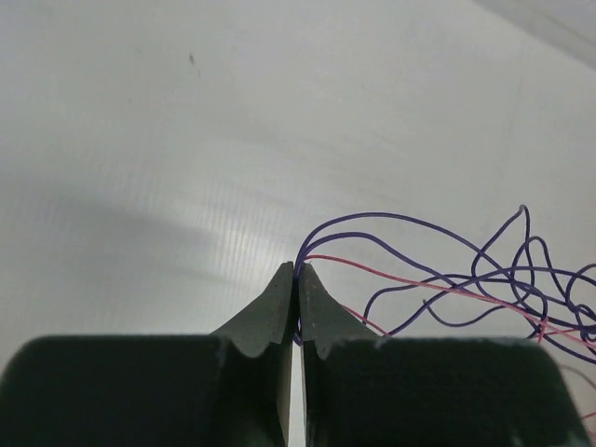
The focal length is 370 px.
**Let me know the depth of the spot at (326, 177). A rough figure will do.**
roughly 29 centimeters

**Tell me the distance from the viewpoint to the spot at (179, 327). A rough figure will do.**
roughly 25 centimeters

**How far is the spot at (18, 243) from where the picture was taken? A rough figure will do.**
roughly 22 centimeters

